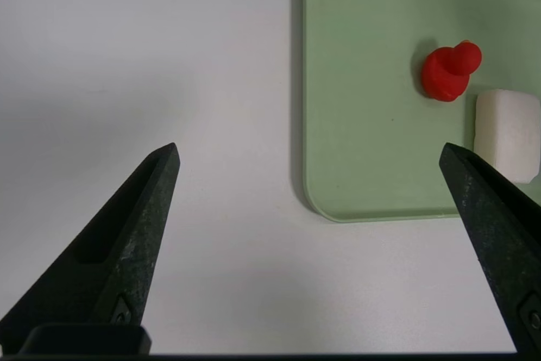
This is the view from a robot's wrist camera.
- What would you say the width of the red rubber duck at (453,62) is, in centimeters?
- 4.2 centimeters.
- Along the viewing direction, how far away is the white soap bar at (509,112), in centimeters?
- 31.6 centimeters.
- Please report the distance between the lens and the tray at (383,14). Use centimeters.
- 31.0 centimeters.
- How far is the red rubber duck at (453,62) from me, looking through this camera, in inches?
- 11.6 inches.
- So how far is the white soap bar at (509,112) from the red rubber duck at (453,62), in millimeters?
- 77 millimeters.
